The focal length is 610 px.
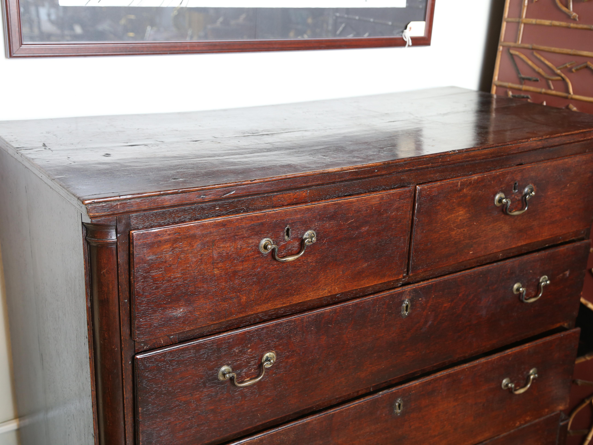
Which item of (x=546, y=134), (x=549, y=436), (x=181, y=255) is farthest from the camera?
(x=549, y=436)

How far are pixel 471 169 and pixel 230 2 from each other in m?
0.72

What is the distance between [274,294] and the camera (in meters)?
1.11

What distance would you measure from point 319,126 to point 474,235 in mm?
426

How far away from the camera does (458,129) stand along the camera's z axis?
1418mm

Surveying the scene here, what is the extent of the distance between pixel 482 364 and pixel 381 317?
1.21ft

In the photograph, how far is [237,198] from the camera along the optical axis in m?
1.01

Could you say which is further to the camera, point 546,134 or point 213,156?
point 546,134

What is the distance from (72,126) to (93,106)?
0.50 ft

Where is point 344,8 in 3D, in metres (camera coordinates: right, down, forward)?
(0.13, -0.60, 1.72)

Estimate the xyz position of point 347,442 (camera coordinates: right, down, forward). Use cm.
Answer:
(11, 46, 129)

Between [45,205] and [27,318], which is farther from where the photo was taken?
[27,318]

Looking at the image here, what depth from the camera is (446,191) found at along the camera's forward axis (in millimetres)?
1269

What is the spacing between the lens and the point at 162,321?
3.27 feet

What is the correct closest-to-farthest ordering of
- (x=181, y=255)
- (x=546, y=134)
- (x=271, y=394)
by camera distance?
(x=181, y=255) → (x=271, y=394) → (x=546, y=134)

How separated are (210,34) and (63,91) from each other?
15.2 inches

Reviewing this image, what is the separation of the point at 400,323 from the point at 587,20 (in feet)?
3.58

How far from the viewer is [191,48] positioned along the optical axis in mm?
1515

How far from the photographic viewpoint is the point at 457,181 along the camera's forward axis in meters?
1.28

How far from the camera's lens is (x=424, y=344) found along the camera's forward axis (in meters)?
1.35

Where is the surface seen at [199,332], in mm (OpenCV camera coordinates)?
(-168, 190, 1055)

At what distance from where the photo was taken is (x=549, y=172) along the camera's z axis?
1431mm

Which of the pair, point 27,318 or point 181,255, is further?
point 27,318
